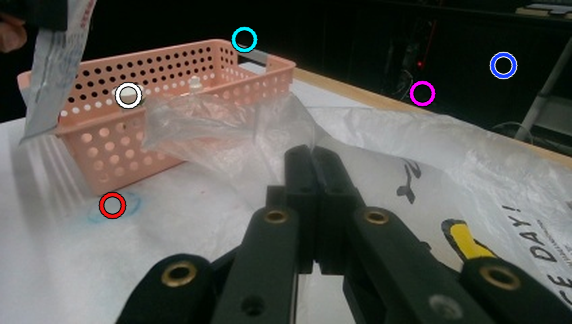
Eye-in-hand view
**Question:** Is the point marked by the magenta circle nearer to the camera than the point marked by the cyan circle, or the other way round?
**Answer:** The point marked by the cyan circle, I think.

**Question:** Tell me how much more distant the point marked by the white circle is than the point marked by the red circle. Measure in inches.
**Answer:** 3.7 in more distance.

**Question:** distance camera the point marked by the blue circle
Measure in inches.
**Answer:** It's roughly 56.3 in from the lens.

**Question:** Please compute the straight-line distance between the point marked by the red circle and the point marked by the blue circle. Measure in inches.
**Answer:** I'd say 69.7 in.

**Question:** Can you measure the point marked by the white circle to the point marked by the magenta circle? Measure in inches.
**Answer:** 74.0 in or so.

